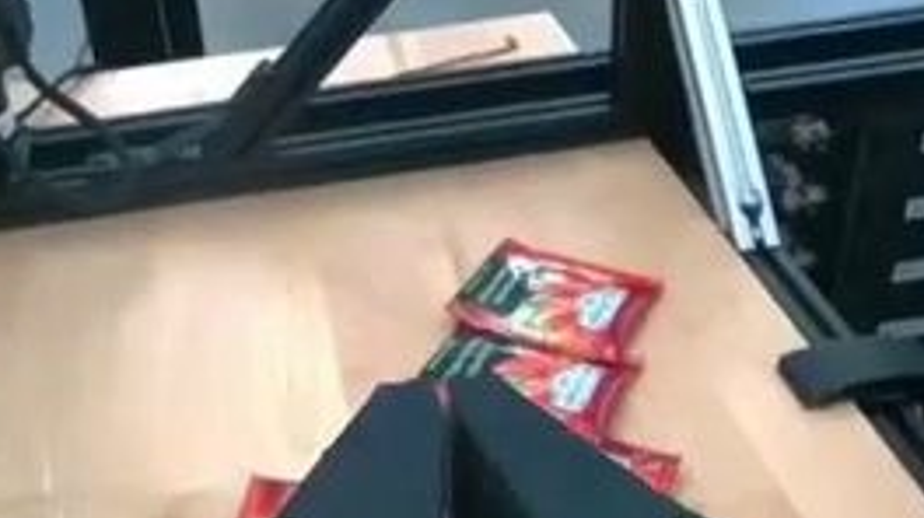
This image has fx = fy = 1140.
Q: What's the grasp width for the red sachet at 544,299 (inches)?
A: Around 2.8 inches
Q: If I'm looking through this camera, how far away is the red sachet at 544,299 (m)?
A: Around 0.478 meters
